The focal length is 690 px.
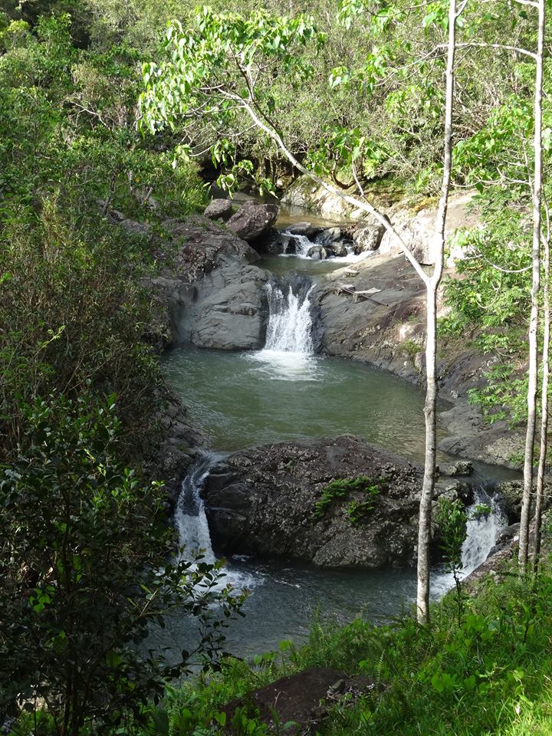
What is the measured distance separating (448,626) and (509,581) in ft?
3.51

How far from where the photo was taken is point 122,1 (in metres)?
47.3

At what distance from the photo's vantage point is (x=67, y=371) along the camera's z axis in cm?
916

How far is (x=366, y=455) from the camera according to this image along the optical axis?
12102mm

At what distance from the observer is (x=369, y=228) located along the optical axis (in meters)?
29.0

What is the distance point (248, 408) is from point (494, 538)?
6634 millimetres

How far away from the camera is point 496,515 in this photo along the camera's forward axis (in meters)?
12.3

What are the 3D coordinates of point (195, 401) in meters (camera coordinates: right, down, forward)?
(-1.96, 0.81, 16.69)

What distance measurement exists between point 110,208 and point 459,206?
11928 millimetres

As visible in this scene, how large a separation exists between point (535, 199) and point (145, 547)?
17.4ft

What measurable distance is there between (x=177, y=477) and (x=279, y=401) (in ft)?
17.6

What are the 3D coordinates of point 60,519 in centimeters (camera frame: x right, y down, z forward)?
(-112, 78, 357)

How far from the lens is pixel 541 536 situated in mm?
9734

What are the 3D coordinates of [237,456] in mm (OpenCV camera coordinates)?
(-686, 1568, 12203)

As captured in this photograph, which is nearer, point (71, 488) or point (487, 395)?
point (71, 488)

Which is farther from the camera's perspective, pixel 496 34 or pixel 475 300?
pixel 496 34

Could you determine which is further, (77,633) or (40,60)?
(40,60)

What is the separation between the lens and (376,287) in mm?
22562

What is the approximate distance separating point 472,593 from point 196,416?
28.0ft

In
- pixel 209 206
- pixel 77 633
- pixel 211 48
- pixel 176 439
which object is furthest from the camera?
pixel 209 206

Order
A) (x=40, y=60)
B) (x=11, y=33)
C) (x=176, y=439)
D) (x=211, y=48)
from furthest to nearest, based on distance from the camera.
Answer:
(x=11, y=33) → (x=40, y=60) → (x=176, y=439) → (x=211, y=48)

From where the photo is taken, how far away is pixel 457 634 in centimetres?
499

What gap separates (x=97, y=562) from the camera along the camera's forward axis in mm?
3594
